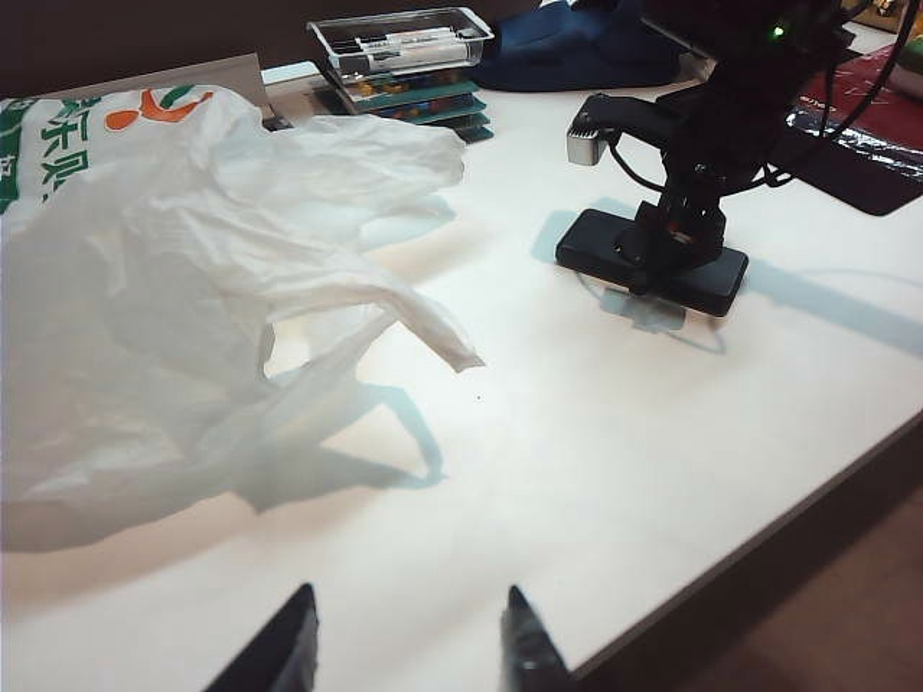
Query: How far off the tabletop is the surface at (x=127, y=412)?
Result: 70 millimeters.
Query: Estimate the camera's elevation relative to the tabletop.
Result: 322 millimeters.
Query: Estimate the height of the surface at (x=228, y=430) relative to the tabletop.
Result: 54 millimeters.
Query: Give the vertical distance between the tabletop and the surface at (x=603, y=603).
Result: 0 millimeters.
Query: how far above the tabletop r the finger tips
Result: 228 millimeters.
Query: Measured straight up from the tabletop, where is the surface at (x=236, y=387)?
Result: 91 millimeters.
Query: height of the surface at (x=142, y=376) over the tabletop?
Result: 84 millimeters.
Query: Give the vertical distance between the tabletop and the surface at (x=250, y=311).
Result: 142 millimeters.
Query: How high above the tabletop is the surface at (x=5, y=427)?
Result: 81 millimeters.
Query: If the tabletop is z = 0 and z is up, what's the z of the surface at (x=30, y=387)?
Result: 92 millimeters.
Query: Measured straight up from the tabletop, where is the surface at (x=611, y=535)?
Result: 0 millimeters.
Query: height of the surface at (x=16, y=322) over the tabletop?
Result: 123 millimeters.
